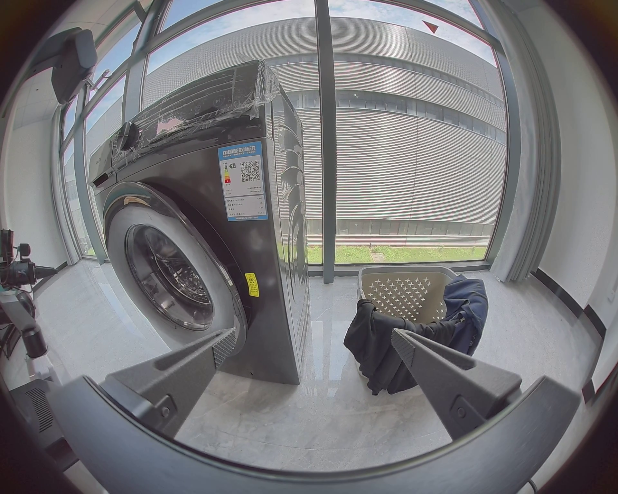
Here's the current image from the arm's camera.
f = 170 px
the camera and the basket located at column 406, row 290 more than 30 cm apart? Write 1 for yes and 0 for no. 1
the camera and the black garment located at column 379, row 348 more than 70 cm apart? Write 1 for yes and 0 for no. 0
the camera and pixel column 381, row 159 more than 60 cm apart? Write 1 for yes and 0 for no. 1
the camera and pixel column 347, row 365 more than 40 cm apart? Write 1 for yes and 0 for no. 1
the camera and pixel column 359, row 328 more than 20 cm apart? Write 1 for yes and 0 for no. 1
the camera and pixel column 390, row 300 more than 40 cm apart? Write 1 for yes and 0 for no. 1
